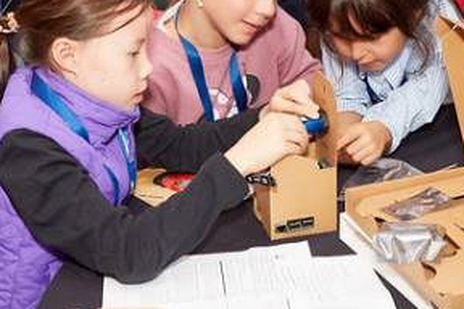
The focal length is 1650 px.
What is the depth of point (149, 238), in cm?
220.9
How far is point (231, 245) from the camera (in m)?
2.309
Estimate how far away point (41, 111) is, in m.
2.304
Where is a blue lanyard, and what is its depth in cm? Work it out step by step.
Pixel: (84, 135)
Edge pixels: (33, 74), (134, 182)
Span in the image = sqrt((134 - 33)^2 + (182 - 74)^2) = 148 px
Physical span ≈ 20.9 cm
Depth = focal length * physical span / span in the image = 1650 * 20.9 / 148 = 233.0 cm
